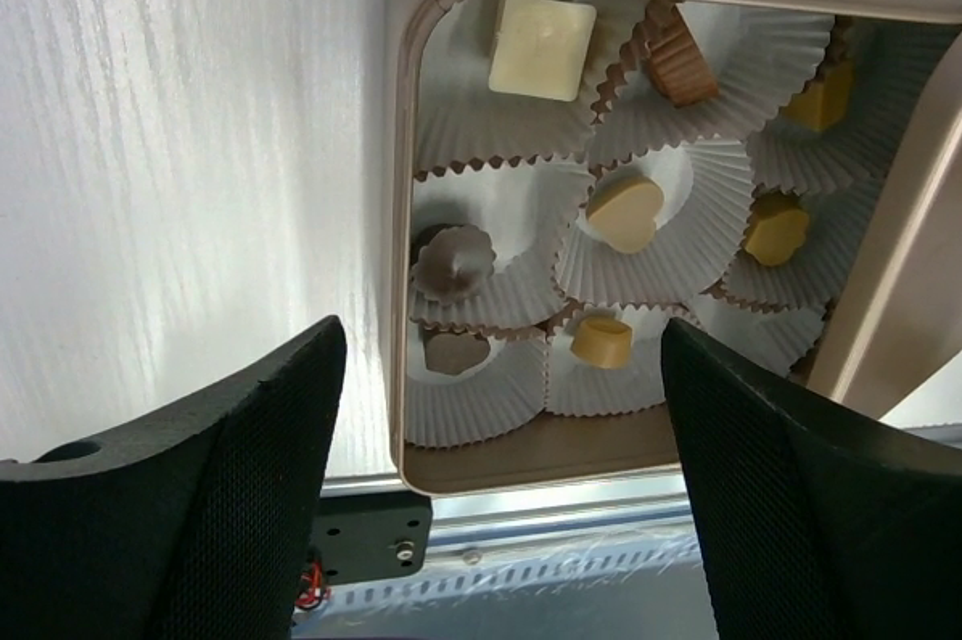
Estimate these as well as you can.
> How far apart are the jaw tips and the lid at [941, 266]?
5.7 inches
